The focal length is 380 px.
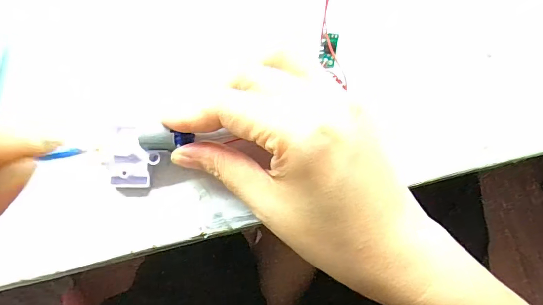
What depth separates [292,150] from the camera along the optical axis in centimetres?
14.5

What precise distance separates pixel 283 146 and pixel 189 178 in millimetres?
80

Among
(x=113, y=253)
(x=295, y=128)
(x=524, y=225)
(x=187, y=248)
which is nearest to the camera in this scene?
(x=295, y=128)

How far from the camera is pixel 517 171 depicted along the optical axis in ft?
2.971

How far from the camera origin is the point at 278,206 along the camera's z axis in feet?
0.535

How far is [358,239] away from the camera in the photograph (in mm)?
152

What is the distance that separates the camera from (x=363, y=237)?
0.152 m

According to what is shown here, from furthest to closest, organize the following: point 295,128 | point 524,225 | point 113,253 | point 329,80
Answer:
point 524,225 → point 113,253 → point 329,80 → point 295,128

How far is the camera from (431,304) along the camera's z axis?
0.544 feet

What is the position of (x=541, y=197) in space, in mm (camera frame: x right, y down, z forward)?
(627, 105, 872)

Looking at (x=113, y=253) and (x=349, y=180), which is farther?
(x=113, y=253)

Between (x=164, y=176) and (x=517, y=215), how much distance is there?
98.3 cm

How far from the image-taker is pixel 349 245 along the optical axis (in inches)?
6.05

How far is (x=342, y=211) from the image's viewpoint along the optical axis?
0.486ft

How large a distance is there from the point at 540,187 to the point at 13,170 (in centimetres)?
104.7

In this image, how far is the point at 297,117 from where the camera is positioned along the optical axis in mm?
148

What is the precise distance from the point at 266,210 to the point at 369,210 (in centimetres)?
4.5

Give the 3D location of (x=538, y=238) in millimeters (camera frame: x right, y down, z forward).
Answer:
(632, 203, 889)

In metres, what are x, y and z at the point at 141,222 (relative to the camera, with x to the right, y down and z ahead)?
(-0.070, 0.038, 0.202)

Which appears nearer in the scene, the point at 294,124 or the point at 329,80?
the point at 294,124

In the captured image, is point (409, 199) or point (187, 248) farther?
point (187, 248)

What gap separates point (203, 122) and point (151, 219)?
0.224 feet

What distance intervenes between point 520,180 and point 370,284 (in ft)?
3.066
